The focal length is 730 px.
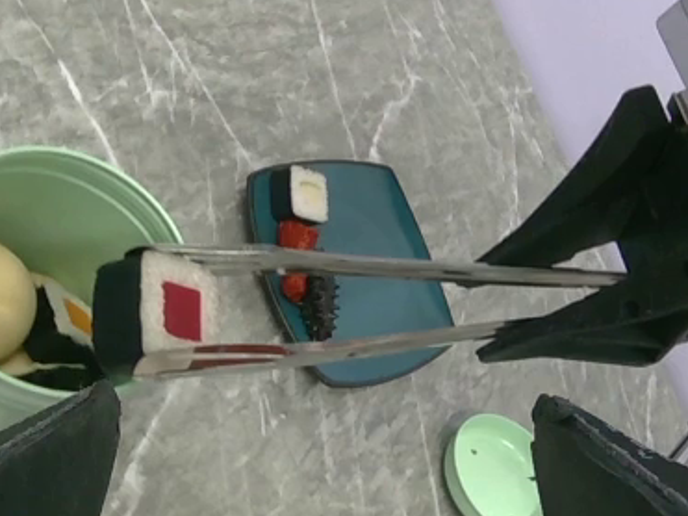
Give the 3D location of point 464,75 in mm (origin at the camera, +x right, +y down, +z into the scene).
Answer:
(139, -209, 856)

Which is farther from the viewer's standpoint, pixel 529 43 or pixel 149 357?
pixel 529 43

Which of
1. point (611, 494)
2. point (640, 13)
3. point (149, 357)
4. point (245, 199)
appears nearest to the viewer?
point (611, 494)

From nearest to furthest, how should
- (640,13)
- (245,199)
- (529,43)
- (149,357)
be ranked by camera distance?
(149,357), (245,199), (640,13), (529,43)

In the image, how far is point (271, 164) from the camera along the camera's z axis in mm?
596

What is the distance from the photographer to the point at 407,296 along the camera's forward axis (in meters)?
0.621

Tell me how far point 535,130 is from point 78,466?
34.22 inches

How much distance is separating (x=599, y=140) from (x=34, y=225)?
0.819ft

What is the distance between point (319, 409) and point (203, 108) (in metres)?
0.246

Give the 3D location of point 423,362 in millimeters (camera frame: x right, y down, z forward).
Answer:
(66, 87, 596)

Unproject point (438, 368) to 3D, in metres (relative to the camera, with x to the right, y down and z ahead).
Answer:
(0.083, 0.098, 0.635)

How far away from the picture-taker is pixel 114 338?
0.257 meters

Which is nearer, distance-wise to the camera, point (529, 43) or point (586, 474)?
point (586, 474)

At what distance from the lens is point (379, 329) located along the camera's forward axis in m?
0.583

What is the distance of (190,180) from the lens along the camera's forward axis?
53.5 centimetres

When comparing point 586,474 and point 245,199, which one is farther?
point 245,199

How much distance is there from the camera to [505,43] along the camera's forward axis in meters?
0.955

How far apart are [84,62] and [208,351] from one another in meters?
0.330

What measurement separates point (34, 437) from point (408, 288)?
52.3 centimetres

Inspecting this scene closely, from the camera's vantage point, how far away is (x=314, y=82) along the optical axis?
671 mm

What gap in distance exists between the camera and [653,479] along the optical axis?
0.094m

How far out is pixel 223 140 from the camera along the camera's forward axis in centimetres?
57.2

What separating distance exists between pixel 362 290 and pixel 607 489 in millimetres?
488
